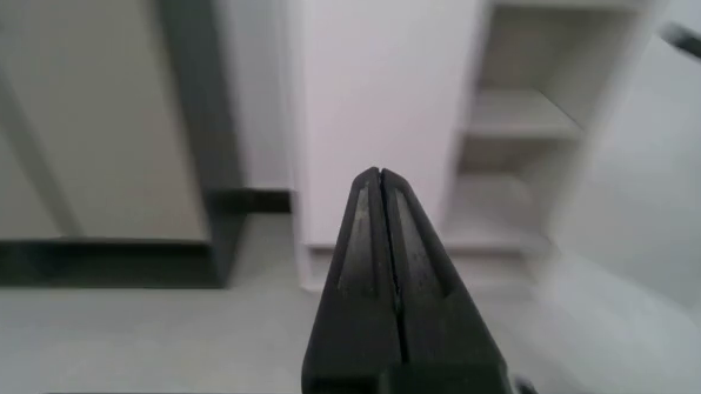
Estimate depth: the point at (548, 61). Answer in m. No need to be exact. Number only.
0.76
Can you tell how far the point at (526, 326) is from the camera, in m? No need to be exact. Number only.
0.76
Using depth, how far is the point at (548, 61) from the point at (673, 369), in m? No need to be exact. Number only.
0.63
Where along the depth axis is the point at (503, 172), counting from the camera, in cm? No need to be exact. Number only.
92
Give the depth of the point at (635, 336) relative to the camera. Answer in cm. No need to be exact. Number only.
75
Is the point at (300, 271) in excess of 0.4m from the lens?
yes
